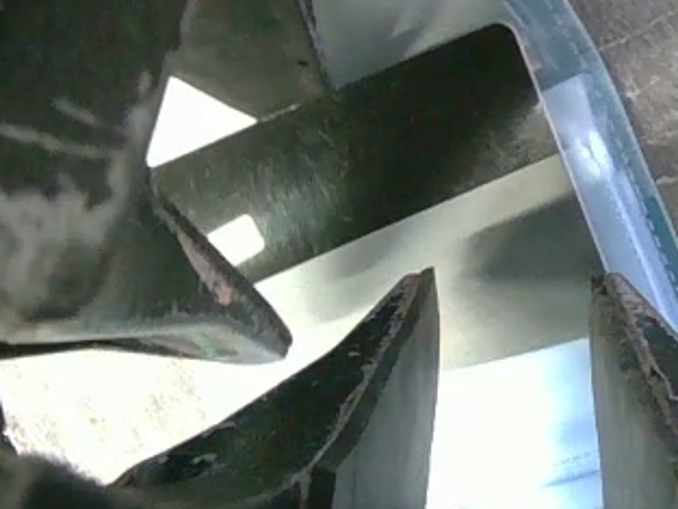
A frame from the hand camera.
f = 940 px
Point x=559, y=46 sits 0.16m from the camera.
Point x=546, y=157 sits 0.15m from the camera.
Point x=261, y=429 sits 0.09m from the camera.
Point x=559, y=449 sits 0.16m from the camera.
Point x=278, y=455 sits 0.08m from the camera.
